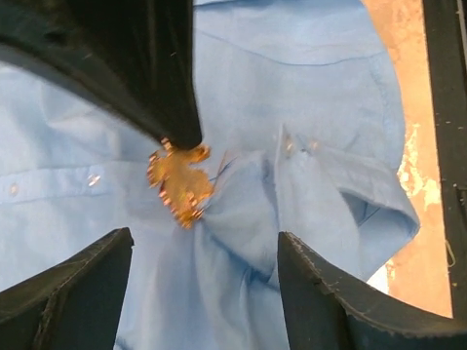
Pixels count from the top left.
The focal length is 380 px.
I need to know whether the brooch located at <185, 185> is less than 0.01 meters from the hand's fingertips. -> Nope.
If the gripper were to line up with the garment located at <23, 174>, would it shift left or right? -> left
how far do the fingers have to go forward to get to the garment located at <23, 174>
Use metres. A rough figure will do. -> Approximately 0.17 meters.
